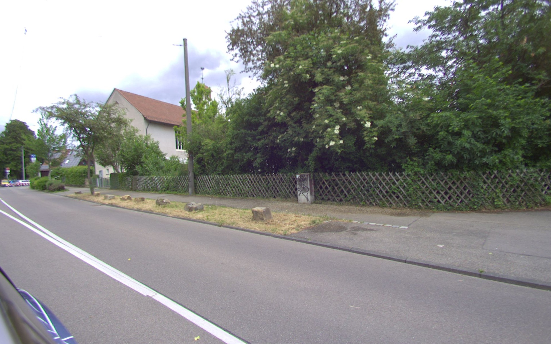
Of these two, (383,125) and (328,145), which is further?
(383,125)

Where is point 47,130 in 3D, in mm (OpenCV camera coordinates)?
(-24157, -4267, 30923)

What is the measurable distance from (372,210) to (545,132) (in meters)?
5.62

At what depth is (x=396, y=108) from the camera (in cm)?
1060

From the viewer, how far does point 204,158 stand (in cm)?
1670

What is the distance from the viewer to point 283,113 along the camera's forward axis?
33.6ft

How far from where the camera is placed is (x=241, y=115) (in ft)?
42.6

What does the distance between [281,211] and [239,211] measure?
1.46 meters

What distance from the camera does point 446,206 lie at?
871cm

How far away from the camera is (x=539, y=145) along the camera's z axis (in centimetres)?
891

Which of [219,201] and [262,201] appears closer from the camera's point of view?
[262,201]

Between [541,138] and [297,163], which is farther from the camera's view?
[297,163]

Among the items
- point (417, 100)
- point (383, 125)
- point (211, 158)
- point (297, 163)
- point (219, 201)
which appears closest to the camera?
point (417, 100)

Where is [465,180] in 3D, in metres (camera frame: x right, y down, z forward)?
(5.90, 0.29, 8.71)

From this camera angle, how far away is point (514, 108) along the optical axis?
8.42 m

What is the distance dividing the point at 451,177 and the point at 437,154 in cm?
79

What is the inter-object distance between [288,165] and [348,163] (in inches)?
119

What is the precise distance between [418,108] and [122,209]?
515 inches

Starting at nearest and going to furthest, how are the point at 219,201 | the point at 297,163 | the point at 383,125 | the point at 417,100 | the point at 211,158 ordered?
the point at 417,100 < the point at 383,125 < the point at 297,163 < the point at 219,201 < the point at 211,158

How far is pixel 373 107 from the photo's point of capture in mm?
9273

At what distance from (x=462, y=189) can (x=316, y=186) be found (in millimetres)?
4784

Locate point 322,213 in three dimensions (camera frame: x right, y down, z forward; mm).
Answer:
(1633, 1302, 9093)

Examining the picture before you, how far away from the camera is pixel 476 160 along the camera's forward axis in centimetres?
862
